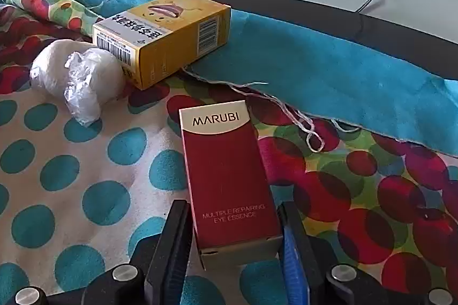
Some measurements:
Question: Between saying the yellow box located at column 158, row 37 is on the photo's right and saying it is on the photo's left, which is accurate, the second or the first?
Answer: the second

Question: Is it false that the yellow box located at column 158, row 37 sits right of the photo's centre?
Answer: yes

